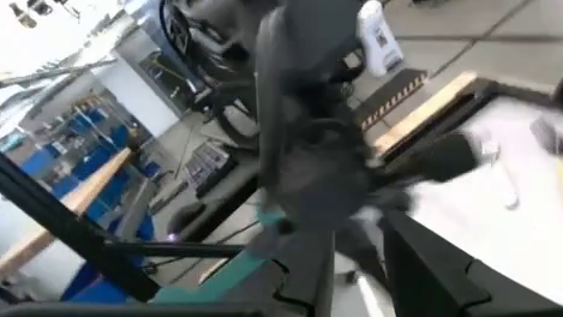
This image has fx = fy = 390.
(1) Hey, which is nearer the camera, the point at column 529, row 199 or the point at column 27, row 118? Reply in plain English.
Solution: Going with the point at column 529, row 199.
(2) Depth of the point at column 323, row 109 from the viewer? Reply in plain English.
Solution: The point at column 323, row 109 sits about 0.27 m away.
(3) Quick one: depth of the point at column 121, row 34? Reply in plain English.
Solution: Roughly 5.23 m.
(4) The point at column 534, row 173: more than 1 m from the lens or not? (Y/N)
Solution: N.
